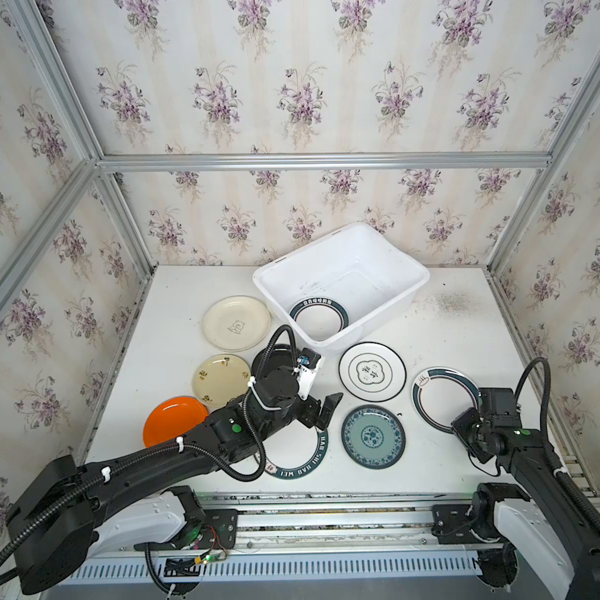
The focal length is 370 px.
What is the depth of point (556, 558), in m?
0.511
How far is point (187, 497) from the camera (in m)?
0.664
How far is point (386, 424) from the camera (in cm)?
88.8
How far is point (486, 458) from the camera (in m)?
0.773
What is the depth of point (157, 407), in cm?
89.6
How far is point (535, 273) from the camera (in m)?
1.091
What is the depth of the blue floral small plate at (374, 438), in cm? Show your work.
Endpoints: (351, 415), (396, 460)
Actual size ≈ 14.2 cm
Size in the image = √((396 - 351)² + (460 - 415)²) = 64 px
Distance from the camera = focal length · actual size / size in the image = 370 · 14.2 / 64 = 82.1 cm
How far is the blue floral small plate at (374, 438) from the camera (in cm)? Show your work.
Endpoints: (351, 460), (396, 415)
Actual size ≈ 15.3 cm
Size in the image = √((396 - 351)² + (460 - 415)²) = 64 px
Distance from the camera = focal length · actual size / size in the image = 370 · 15.3 / 64 = 88.5 cm
